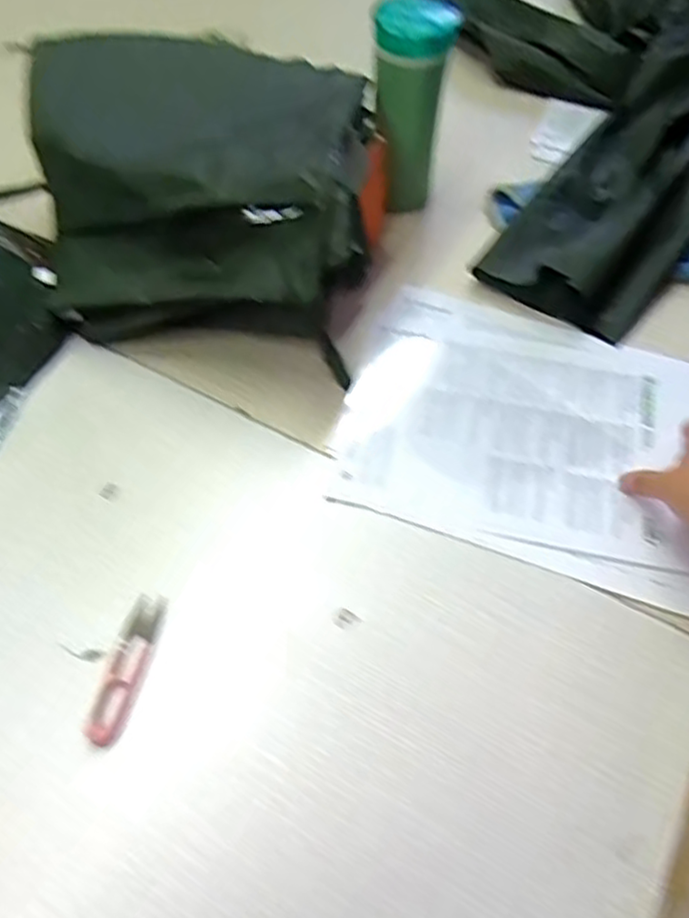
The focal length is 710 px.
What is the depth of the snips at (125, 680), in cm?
48.4
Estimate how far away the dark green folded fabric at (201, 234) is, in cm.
65.1
